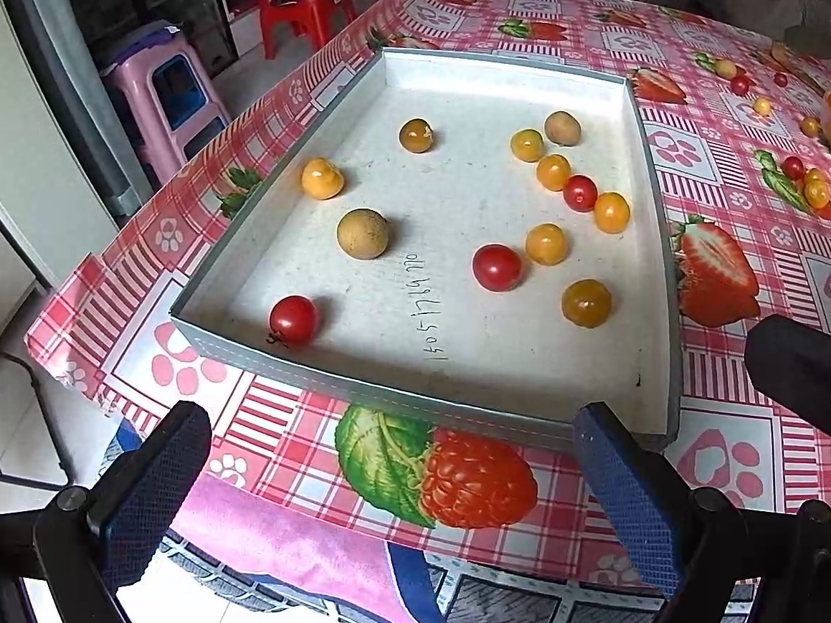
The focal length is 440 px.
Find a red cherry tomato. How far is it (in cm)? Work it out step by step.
Pixel: (495, 264)
Opposite edges: (472, 262), (521, 274)
Size in pixels = sqrt((521 - 472)**2 + (274 - 262)**2) = 50 px
True size ~ 2.4 cm
Depth = focal length * true size / size in pixels = 440 * 2.4 / 50 = 21.1 cm
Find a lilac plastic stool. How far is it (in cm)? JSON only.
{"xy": [153, 70], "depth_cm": 110.5}
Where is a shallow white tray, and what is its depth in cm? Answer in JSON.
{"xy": [412, 336], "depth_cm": 19.7}
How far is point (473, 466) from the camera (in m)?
0.16
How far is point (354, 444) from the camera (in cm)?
17.0
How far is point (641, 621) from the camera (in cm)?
10.3
